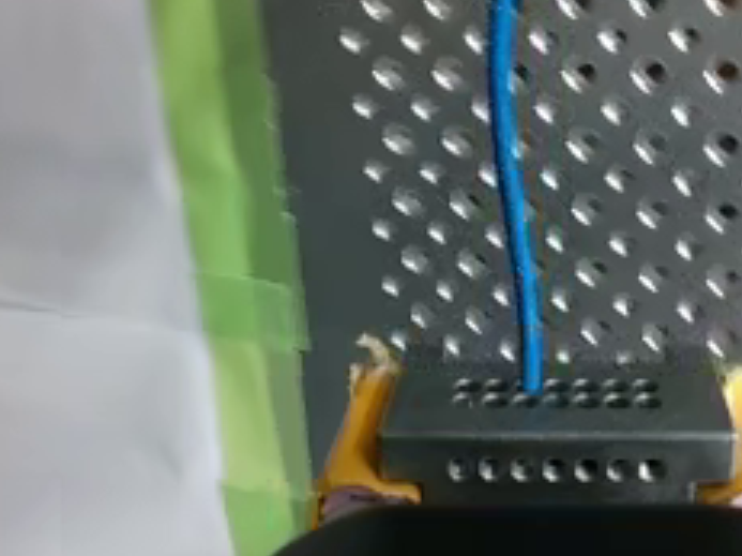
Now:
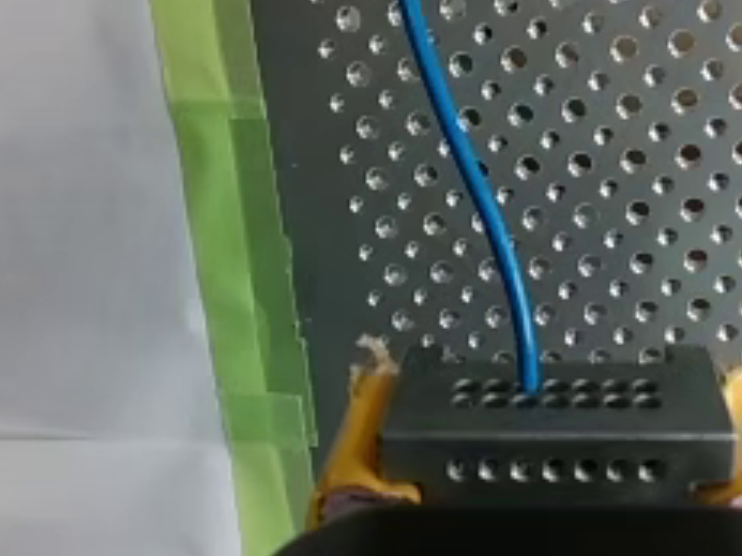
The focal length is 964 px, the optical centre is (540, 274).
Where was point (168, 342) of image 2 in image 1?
[140, 206]
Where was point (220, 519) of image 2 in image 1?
[197, 422]
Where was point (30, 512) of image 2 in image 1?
[2, 390]
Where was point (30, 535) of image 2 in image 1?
[3, 415]
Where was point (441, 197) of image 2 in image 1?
[464, 42]
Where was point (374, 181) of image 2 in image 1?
[381, 16]
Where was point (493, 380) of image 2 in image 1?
on the gripper
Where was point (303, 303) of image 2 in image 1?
[291, 171]
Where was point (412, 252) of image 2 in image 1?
[426, 115]
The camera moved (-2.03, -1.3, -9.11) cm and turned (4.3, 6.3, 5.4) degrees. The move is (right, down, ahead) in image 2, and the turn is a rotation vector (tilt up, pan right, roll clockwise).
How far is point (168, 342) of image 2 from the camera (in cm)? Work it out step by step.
Same point in image 1: (140, 206)
Lens distortion: small
With the camera's turn undone = (140, 206) rotated by (-4.3, -6.3, -5.4) degrees = (8, 322)
Parallax in x = 8 - 168 = -160 px
Pixels from centre = 8 - 540 = -532 px
Depth = (focal length × move right - pixels from centre × move ahead) / parallax = (964 × (-2.03) - (-532) × (-9.11)) / (-160) = (-1956.92 - 4846.52) / (-160) = -6803.44 / (-160) = 42.5 cm
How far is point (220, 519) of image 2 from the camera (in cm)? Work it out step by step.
Same point in image 1: (197, 422)
Lens distortion: small
With the camera's turn undone = (197, 422) rotated by (-4.3, -6.3, -5.4) degrees = (86, 545)
Parallax in x = 86 - 220 = -134 px
Pixels from centre = 86 - 540 = -454 px
Depth = (focal length × move right - pixels from centre × move ahead) / parallax = (964 × (-2.03) - (-454) × (-9.11)) / (-134) = (-1956.92 - 4135.94) / (-134) = -6092.86 / (-134) = 45.5 cm
